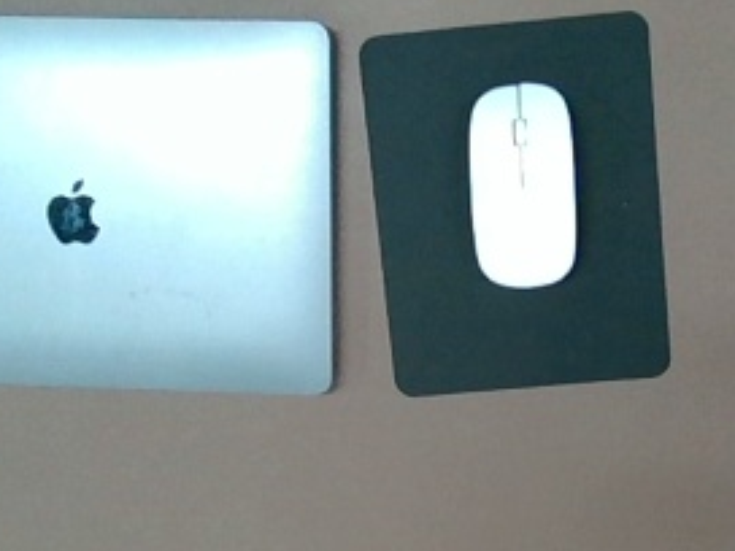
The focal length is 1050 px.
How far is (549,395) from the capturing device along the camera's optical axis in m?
0.613

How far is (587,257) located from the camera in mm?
603

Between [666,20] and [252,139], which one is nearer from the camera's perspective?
[666,20]

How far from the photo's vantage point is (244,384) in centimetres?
63.9

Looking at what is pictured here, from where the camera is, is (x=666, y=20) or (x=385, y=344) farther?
(x=385, y=344)

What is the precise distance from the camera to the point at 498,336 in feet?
2.019

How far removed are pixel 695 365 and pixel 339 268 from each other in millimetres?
218

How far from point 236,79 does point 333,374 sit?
17.6cm

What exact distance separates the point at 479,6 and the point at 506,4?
0.015m

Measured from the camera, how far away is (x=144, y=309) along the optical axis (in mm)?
646

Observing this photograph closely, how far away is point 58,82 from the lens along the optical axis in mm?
644

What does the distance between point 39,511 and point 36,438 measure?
0.047 metres

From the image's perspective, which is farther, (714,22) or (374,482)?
(374,482)

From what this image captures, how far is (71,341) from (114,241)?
6.7cm

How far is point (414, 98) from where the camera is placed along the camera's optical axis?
61.4cm

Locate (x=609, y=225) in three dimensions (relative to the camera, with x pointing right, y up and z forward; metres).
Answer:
(0.140, 0.029, 0.599)

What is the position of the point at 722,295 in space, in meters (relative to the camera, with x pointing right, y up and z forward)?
(0.207, -0.011, 0.591)

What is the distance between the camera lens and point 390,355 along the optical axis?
0.627 m

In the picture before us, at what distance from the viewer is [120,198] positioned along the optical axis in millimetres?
643

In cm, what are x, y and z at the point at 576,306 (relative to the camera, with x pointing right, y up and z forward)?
(12.3, -1.8, 60.6)

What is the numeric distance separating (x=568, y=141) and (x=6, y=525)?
41.7 cm
